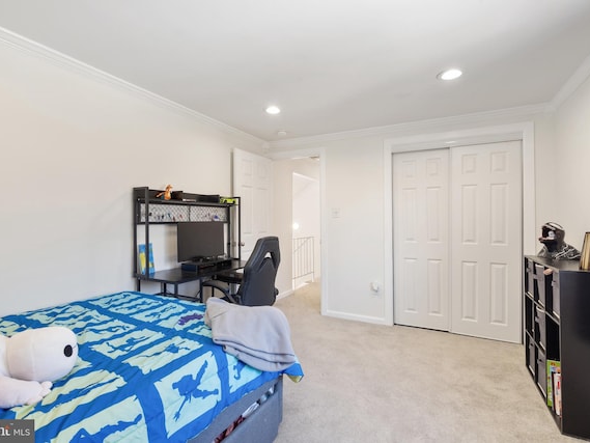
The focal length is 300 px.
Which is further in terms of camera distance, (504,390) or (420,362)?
(420,362)

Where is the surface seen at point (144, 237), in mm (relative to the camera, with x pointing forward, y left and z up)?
(2629, 1329, -138)

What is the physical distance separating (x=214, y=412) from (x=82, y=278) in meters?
1.59

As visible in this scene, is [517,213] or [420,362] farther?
[517,213]

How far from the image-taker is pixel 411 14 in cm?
160

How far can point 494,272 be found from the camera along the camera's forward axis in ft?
10.3

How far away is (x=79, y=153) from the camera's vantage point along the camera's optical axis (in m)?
2.15

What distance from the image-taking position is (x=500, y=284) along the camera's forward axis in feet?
10.3

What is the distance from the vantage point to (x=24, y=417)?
2.98ft

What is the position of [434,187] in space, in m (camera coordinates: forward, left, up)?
(3.43, -1.61, 0.39)

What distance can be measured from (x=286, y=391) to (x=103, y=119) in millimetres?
2470

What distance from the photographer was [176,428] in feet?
3.57

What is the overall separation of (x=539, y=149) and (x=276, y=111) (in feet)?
8.50

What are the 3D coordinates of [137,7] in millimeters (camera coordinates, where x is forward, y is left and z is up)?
(1556, 824, 1118)

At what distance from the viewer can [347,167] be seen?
12.2 feet

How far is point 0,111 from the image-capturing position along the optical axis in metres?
1.78

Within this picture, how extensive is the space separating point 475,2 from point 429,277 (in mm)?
2696

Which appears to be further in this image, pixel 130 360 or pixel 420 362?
pixel 420 362

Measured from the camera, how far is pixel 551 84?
7.98 feet

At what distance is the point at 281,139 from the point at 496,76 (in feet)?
8.22

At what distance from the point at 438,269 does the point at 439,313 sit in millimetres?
509

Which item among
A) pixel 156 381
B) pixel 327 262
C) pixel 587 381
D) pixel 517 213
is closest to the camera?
pixel 156 381

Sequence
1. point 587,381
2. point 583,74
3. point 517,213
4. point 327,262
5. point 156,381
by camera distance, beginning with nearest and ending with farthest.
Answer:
point 156,381
point 587,381
point 583,74
point 517,213
point 327,262
